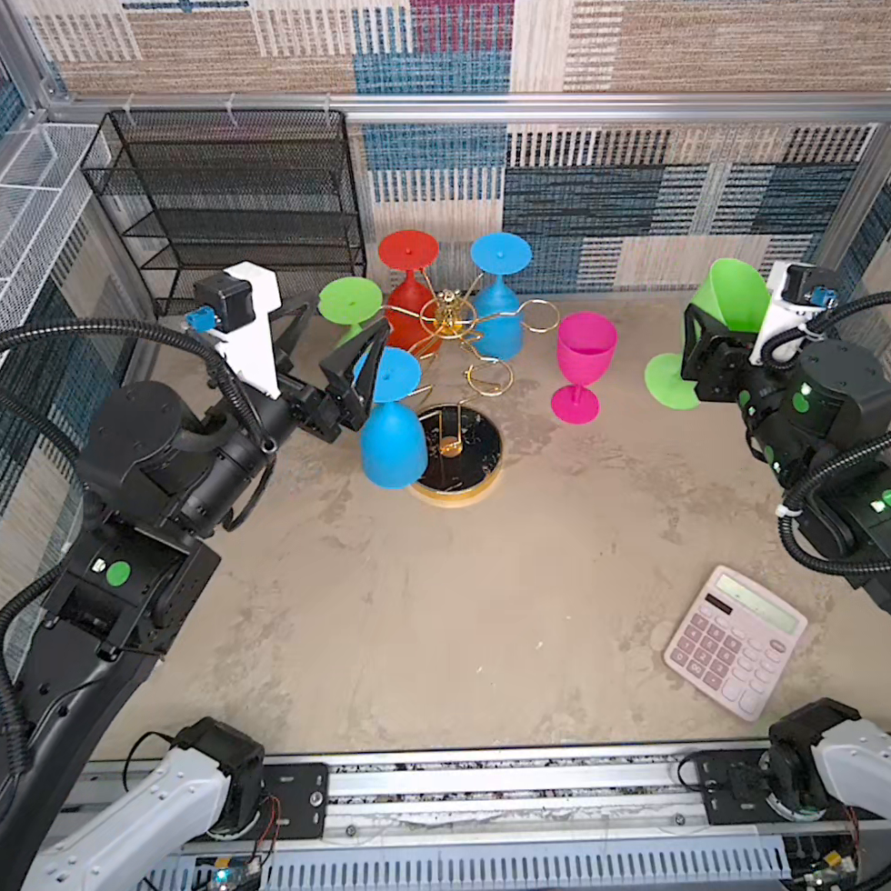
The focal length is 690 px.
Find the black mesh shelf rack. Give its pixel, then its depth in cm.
(185, 195), 109.0 cm
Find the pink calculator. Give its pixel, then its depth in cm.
(733, 621), 85.3 cm
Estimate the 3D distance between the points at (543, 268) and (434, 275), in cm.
19.5
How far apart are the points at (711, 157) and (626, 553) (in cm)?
61.0
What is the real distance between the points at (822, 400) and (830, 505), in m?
0.083
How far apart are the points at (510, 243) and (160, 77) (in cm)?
52.8
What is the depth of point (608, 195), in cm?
111.4
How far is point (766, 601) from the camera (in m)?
0.847
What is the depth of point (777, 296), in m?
0.590
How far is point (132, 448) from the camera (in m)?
0.404
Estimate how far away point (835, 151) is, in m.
1.053
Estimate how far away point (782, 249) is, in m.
1.205
